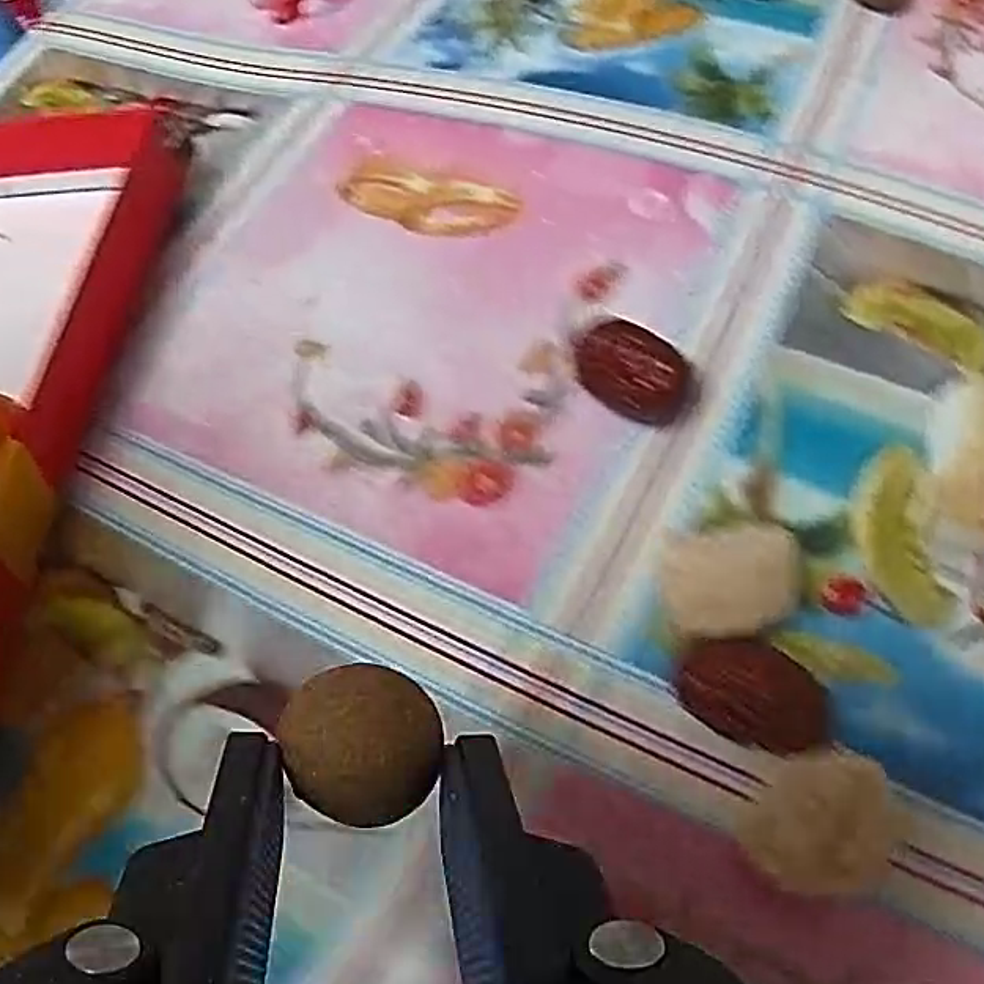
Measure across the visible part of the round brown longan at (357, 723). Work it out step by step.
Physical size ≈ 2.1 cm
Edge pixels: (343, 664), (384, 828)
Size in pixels = √((384 - 343)² + (828 - 664)²) = 169 px
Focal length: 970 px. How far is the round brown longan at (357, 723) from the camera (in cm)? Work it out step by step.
Depth = focal length × physical size / size in pixels = 970 × 2.1 / 169 = 12.1 cm
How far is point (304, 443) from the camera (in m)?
0.223
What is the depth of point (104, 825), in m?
0.190
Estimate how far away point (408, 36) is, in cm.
29.2
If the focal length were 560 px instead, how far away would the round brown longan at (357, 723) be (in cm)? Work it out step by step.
Depth = focal length × physical size / size in pixels = 560 × 2.1 / 169 = 7.0 cm
